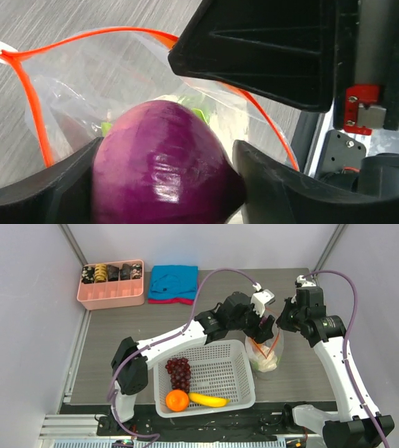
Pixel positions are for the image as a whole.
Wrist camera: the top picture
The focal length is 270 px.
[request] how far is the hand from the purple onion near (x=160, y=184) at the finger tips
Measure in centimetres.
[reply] The purple onion near (x=160, y=184) is 5.1 centimetres away.
